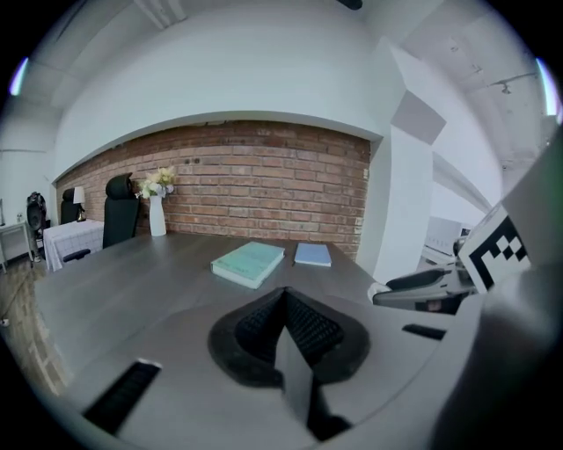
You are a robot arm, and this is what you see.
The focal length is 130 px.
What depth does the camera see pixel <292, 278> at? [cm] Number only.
41
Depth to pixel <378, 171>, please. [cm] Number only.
64
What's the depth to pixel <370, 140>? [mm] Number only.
636
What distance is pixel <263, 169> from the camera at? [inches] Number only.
28
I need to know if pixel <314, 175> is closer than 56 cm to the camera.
Nope
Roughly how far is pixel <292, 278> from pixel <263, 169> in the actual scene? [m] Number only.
0.58
